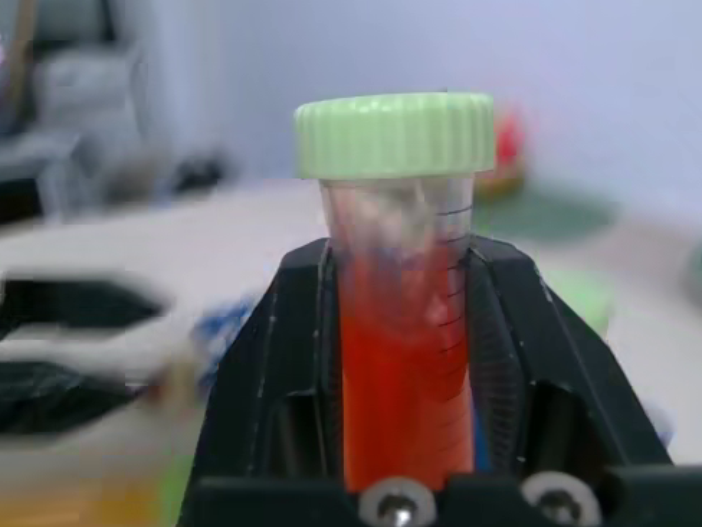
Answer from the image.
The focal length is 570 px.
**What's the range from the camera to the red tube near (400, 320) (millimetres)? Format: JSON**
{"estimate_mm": 93}

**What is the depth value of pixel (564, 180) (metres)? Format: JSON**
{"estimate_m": 0.697}

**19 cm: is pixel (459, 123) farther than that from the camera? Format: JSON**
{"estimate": false}

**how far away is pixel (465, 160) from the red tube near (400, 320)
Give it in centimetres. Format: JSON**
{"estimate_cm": 2.8}

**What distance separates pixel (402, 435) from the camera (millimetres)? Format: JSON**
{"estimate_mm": 102}

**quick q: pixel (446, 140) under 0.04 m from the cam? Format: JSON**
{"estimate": false}

